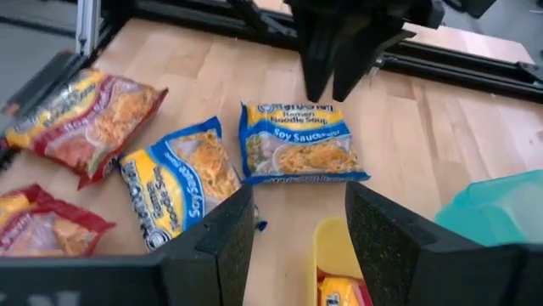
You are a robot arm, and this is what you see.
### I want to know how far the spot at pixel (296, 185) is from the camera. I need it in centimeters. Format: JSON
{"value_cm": 30.9}

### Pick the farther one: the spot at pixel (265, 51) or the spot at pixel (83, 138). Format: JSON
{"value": "spot at pixel (265, 51)"}

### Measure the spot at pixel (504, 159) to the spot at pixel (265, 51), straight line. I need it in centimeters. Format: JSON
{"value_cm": 38.0}

